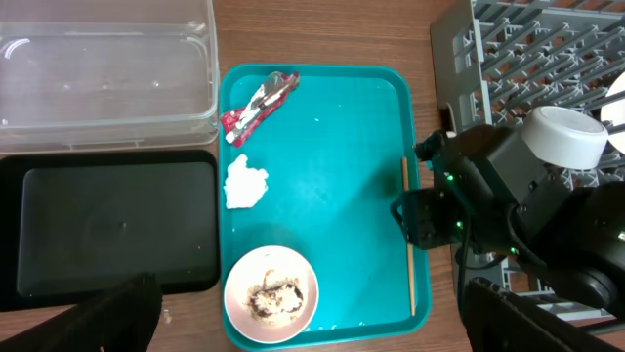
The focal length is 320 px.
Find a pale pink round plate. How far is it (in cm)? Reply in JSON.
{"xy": [276, 258], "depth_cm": 43.2}
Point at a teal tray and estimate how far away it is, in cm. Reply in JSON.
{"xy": [328, 146], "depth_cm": 49.6}
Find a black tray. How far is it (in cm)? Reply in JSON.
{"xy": [109, 214], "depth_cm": 43.2}
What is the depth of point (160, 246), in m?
0.435
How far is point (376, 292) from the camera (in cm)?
47.4
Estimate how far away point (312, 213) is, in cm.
47.6
